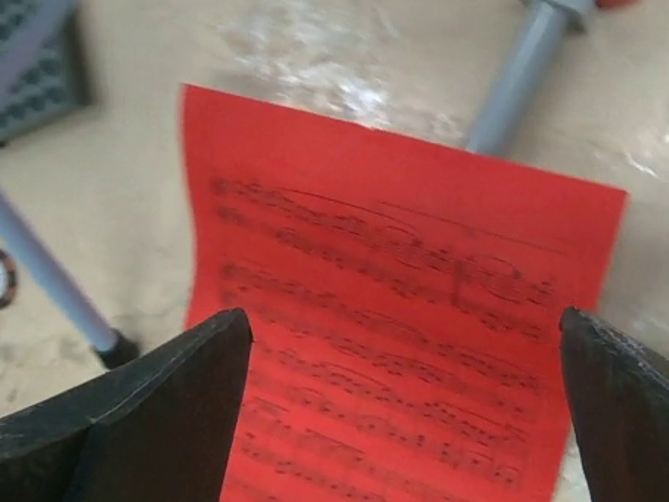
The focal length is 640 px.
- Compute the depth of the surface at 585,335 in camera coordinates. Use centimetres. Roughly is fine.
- 12 centimetres
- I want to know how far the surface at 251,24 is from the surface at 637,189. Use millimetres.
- 208 millimetres
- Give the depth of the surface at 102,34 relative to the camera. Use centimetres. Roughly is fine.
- 38 centimetres
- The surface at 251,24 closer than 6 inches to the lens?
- Nope
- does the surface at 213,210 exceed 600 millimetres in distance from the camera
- Nope
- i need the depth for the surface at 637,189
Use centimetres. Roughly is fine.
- 25 centimetres
